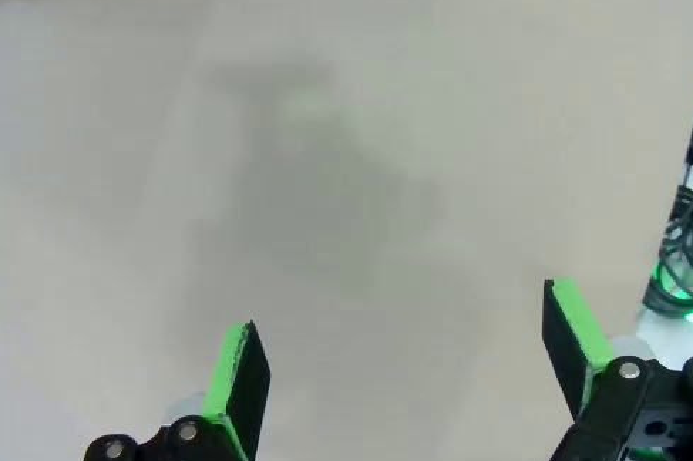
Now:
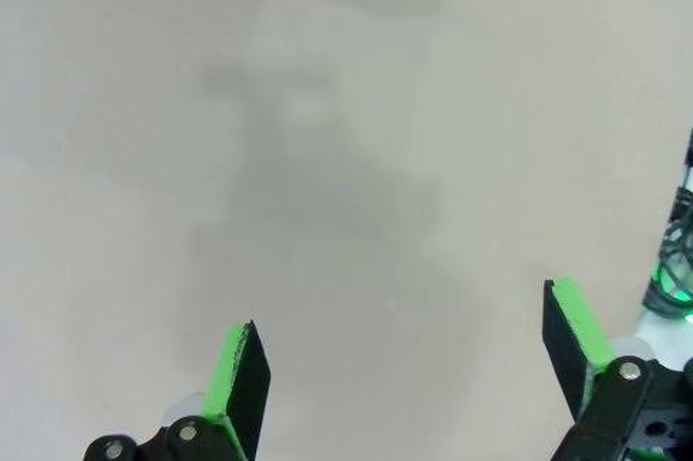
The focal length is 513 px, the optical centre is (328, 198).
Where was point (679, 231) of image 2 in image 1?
[679, 229]
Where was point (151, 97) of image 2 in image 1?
[148, 95]
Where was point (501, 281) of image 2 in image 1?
[501, 279]
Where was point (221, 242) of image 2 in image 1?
[218, 241]
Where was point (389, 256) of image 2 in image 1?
[387, 255]
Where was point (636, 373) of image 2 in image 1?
on the gripper
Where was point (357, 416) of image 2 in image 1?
[356, 415]
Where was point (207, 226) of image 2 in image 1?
[204, 225]
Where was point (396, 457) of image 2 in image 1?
[394, 456]
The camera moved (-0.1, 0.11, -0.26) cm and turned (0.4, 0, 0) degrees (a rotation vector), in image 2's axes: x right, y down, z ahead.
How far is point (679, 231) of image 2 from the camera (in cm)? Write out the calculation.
In image 1: (679, 229)
Lens distortion: too large to triangulate
Depth ≈ 44.0 cm
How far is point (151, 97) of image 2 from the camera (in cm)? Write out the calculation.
In image 1: (148, 95)
Lens distortion: too large to triangulate
Depth ≈ 31.1 cm
